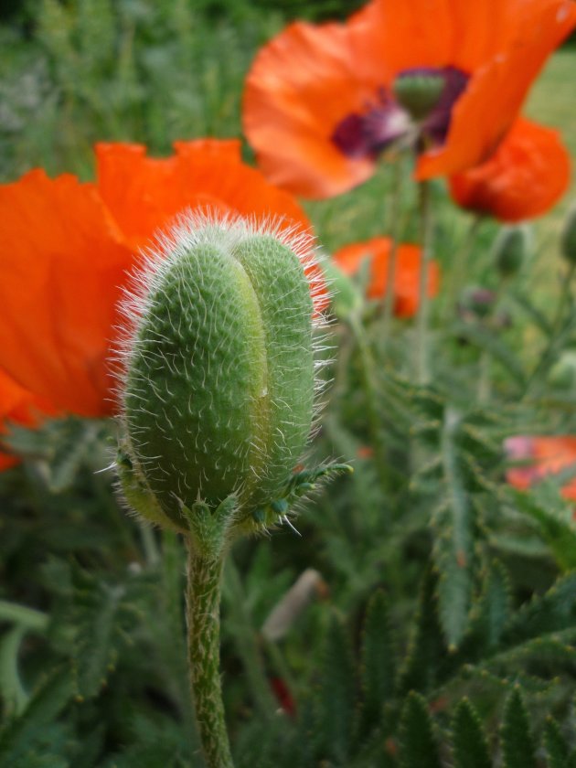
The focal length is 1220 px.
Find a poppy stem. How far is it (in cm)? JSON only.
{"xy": [423, 286], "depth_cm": 40.9}
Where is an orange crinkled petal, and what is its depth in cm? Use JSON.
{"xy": [191, 188], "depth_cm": 30.8}
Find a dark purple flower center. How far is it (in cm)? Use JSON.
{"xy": [404, 112], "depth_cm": 41.6}
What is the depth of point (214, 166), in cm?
31.0
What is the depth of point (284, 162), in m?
0.401
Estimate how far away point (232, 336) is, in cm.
23.4
